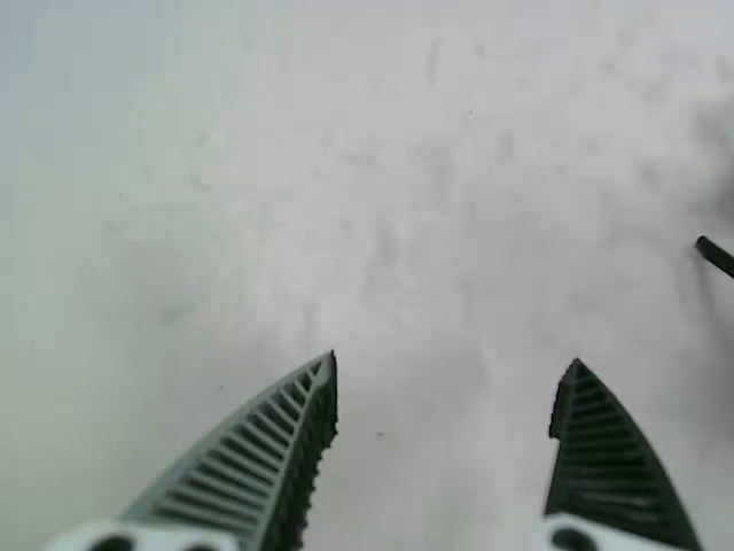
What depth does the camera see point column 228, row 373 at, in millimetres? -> 167 millimetres.
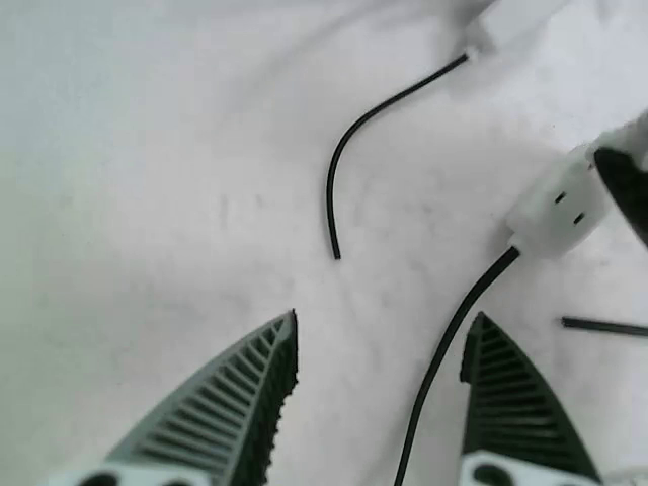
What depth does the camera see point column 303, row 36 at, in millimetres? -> 222 millimetres.
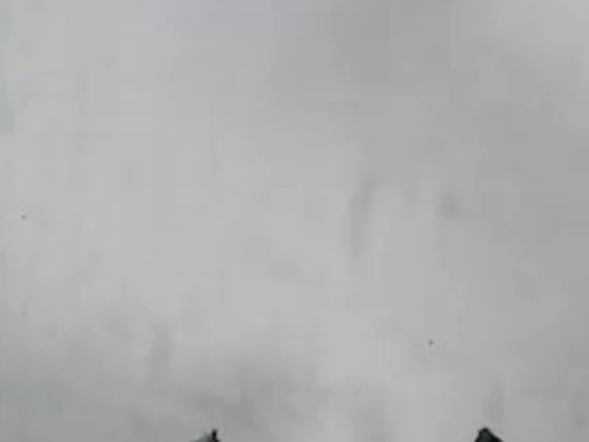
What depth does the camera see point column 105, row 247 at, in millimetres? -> 169 millimetres.
